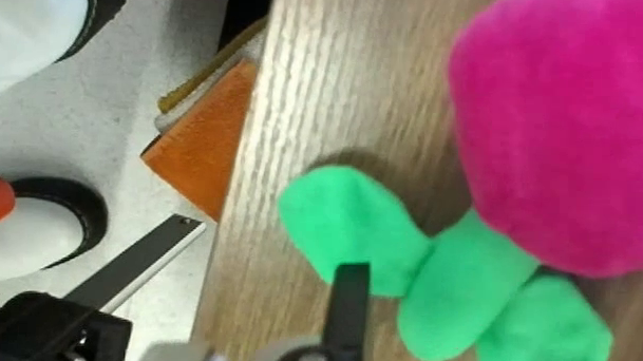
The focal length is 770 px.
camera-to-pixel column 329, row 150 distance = 17.8 cm
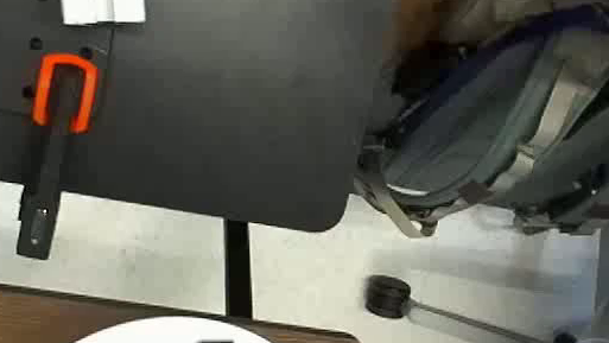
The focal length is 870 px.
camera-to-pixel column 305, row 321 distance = 123.1 cm
